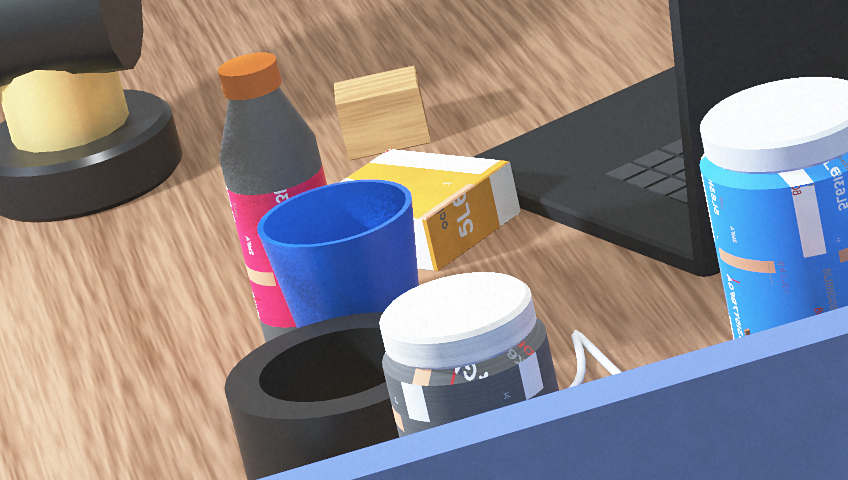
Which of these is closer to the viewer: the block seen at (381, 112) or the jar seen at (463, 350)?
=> jar
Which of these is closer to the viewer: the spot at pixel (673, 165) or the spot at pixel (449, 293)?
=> spot at pixel (449, 293)
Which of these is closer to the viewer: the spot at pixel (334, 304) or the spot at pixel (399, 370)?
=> spot at pixel (399, 370)
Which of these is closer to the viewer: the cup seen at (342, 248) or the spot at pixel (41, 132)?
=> cup seen at (342, 248)
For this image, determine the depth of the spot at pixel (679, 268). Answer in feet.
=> 6.0
